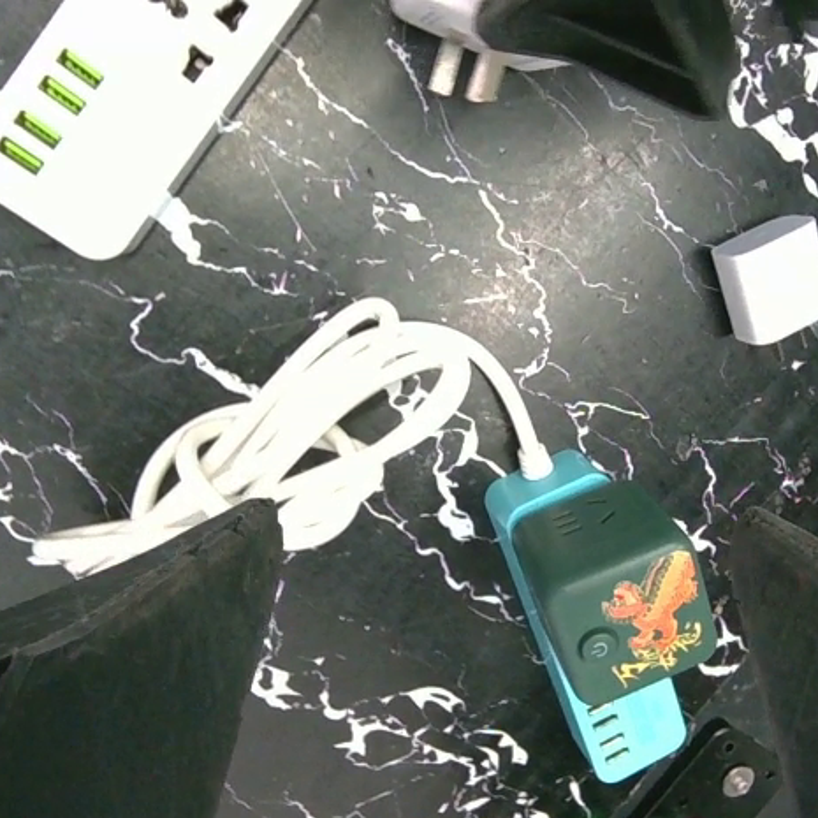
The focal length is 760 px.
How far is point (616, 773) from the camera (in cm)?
36.3
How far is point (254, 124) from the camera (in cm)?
26.6
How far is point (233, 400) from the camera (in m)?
0.290
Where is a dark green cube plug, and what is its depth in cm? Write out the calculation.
Location: (609, 563)
Endpoints: (581, 494), (657, 682)
Size in the image = sqrt((657 - 581)^2 + (682 - 494)^2) = 203 px
Real size ≈ 7.4 cm
Depth = focal length * real size / size in the image = 760 * 7.4 / 203 = 27.7 cm
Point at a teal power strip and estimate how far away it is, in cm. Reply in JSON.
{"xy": [630, 730], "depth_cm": 35.8}
